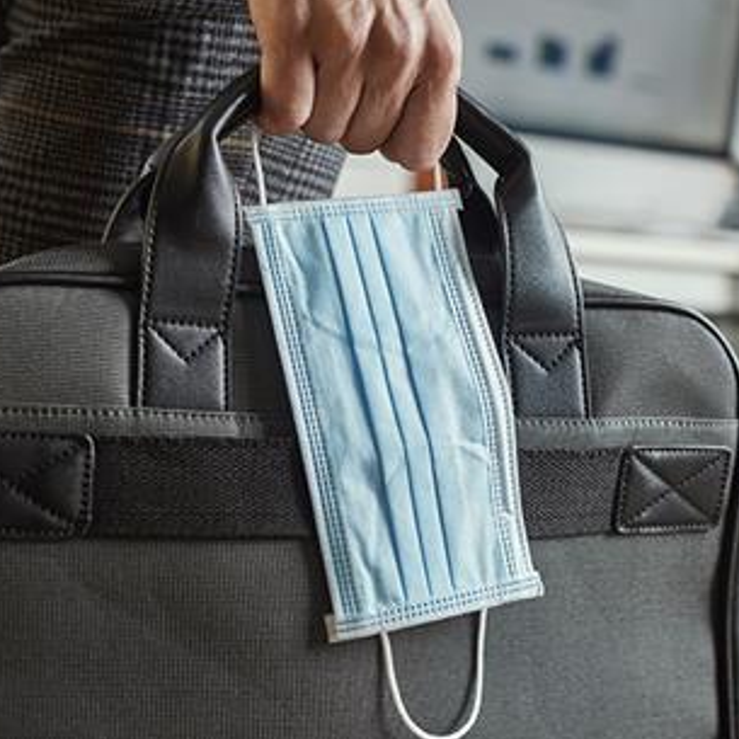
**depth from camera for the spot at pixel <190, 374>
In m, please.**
Along the camera's viewing axis, the spot at pixel <190, 374> is 0.968m out.

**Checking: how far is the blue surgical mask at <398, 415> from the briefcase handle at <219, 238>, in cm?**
The distance of the blue surgical mask at <398, 415> from the briefcase handle at <219, 238> is about 11.0cm.

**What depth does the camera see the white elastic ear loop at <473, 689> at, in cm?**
The white elastic ear loop at <473, 689> has a depth from the camera of 101.0cm.

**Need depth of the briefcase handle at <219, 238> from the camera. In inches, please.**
The briefcase handle at <219, 238> appears at a camera distance of 38.2in.

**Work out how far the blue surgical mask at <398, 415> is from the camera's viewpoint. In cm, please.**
Seen from the camera, the blue surgical mask at <398, 415> lies at a depth of 101.0cm.

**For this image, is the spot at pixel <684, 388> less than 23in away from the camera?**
No

